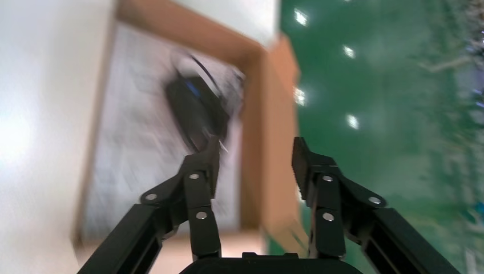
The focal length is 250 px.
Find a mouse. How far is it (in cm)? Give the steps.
Location: (200, 115)
Opposite edges: (174, 119), (221, 100)
Size in pixels = sqrt((221 - 174)^2 + (119 - 100)^2) = 51 px
True size ≈ 6.4 cm
Distance = focal length * true size / size in pixels = 250 * 6.4 / 51 = 31.4 cm
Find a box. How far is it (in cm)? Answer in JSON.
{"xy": [269, 202], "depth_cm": 29.4}
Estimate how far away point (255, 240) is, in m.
0.274
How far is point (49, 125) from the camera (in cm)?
22.5
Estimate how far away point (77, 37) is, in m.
0.248
